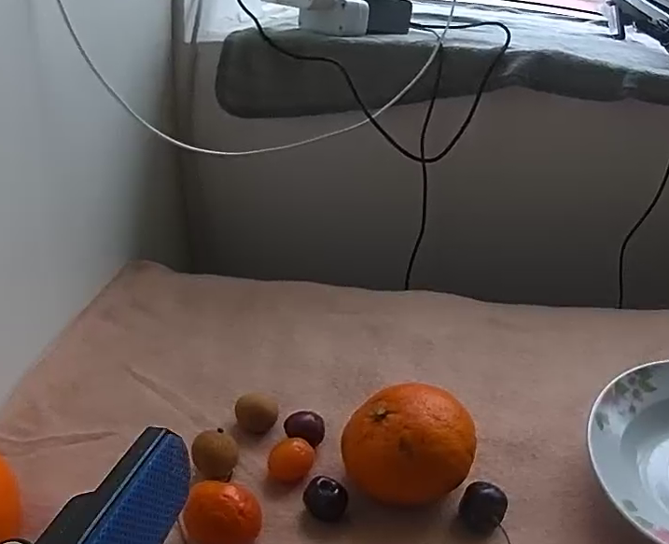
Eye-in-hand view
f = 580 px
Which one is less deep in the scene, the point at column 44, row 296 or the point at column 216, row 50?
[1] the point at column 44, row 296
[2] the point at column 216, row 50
1

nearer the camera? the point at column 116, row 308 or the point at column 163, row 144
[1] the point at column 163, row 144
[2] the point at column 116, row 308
2

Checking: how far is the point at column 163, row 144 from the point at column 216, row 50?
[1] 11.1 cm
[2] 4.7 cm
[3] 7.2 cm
1

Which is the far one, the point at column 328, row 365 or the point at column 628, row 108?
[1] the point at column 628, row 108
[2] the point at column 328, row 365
1

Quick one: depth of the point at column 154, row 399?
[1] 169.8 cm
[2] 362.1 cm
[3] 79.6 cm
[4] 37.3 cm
4

